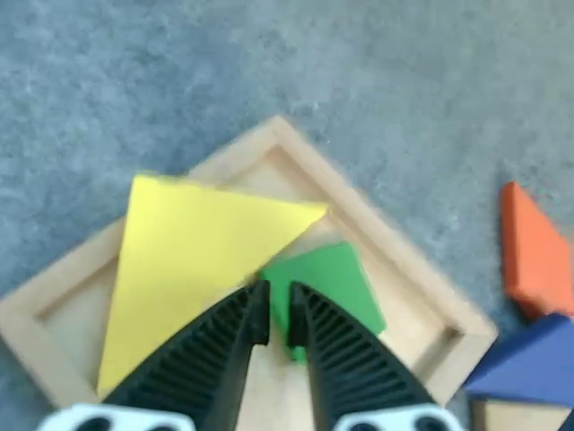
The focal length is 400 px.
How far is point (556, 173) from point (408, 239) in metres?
0.089

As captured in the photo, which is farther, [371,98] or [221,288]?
[371,98]

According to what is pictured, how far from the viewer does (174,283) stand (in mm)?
126

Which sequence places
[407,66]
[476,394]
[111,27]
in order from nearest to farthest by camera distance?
[476,394]
[111,27]
[407,66]

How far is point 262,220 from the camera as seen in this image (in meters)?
0.141

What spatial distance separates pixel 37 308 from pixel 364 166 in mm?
128

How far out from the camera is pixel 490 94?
20.2cm

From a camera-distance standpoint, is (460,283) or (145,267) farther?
(460,283)

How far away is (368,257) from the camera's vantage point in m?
0.155

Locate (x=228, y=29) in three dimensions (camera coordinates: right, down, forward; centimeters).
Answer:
(-3.1, -8.4, 18.3)

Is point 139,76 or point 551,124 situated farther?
point 551,124

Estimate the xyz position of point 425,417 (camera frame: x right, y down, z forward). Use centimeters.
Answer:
(2.4, 3.7, 7.4)

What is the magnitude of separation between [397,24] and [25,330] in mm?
205

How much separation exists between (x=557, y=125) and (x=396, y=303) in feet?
0.440

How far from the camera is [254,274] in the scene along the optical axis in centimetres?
13.9

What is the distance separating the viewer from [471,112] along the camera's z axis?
19.5 cm

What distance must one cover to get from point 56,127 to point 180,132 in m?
0.044

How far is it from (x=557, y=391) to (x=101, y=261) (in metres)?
0.163

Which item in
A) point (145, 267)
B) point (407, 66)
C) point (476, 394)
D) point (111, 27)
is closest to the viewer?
point (145, 267)

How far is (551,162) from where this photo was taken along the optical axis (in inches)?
7.69

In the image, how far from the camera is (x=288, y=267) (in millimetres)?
138

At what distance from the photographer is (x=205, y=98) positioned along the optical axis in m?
0.168

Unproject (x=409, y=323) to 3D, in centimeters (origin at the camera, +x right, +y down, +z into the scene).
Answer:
(4.2, 4.0, 15.1)
